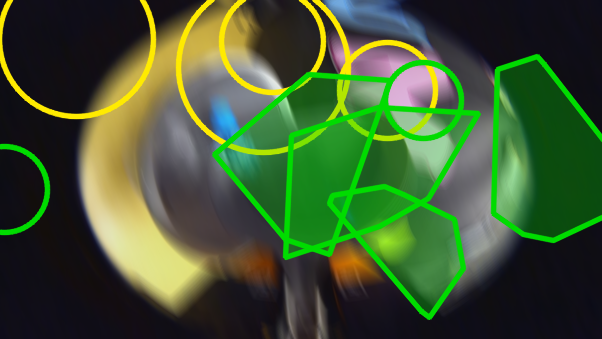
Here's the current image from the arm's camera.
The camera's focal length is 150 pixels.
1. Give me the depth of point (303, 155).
15.9 centimeters
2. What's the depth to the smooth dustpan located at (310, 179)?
15.2 centimeters
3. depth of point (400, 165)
11.1 centimeters
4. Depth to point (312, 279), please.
8.0 centimeters
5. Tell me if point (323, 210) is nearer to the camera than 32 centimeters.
Yes
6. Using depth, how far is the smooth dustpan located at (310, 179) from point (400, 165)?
8.8 centimeters
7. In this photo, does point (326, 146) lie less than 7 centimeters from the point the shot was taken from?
No
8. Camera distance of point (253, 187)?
15.6 centimeters
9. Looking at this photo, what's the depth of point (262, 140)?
16.8 centimeters
